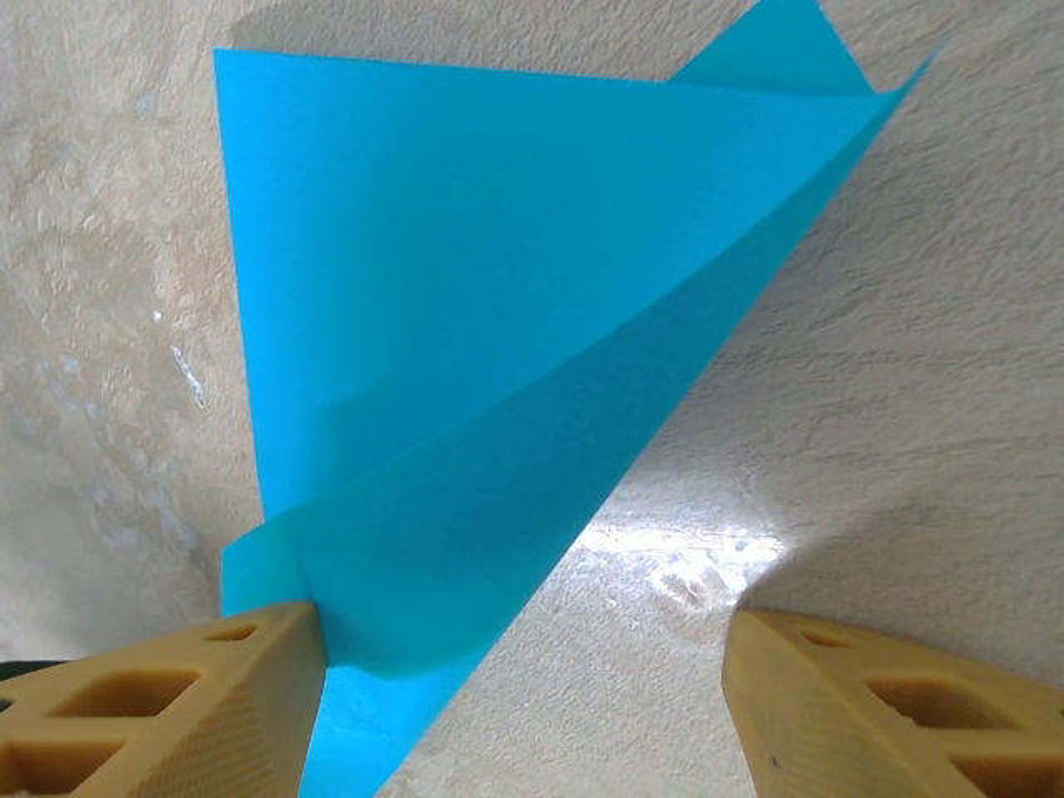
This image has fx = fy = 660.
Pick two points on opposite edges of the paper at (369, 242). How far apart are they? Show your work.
True size: about 7.5 cm
Opposite edges: (221, 131), (644, 448)
Size in pixels = sqrt((644 - 221)^2 + (448 - 131)^2) = 529 px
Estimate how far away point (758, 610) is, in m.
0.09
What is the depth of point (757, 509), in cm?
8.2
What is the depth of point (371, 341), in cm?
9.5
